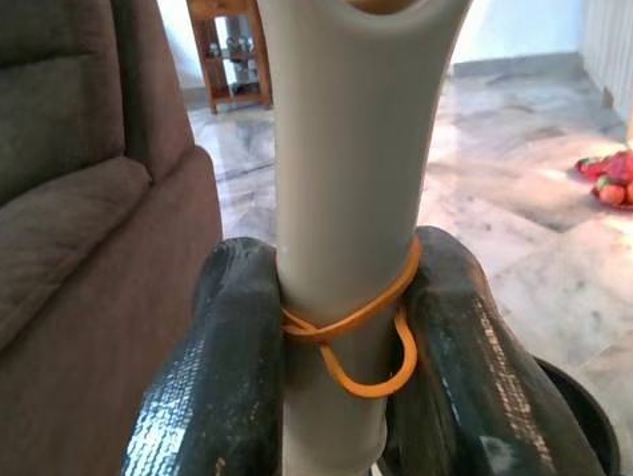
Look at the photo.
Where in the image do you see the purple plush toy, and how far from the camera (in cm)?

I don't see a purple plush toy.

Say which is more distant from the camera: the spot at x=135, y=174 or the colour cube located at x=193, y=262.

I don't see any colour cube in this image.

How far does the broom handle located at x=345, y=179 sit from the spot at x=203, y=167?

About 106.4 centimeters.

